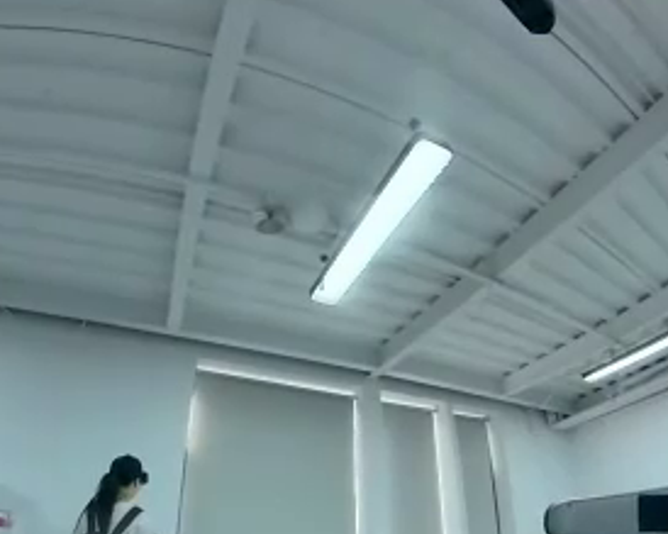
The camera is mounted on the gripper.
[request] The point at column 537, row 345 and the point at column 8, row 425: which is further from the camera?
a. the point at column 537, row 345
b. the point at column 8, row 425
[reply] a. the point at column 537, row 345
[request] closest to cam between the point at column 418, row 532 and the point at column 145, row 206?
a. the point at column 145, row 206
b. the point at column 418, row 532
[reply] a. the point at column 145, row 206
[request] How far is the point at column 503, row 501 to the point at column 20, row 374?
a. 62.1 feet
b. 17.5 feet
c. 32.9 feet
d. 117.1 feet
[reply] b. 17.5 feet
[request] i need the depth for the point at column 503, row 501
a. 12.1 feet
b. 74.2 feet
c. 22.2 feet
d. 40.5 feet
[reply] a. 12.1 feet
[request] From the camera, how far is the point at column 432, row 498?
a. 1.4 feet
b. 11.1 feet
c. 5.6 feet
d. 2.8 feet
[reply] b. 11.1 feet
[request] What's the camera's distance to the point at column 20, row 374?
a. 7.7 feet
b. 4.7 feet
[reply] a. 7.7 feet
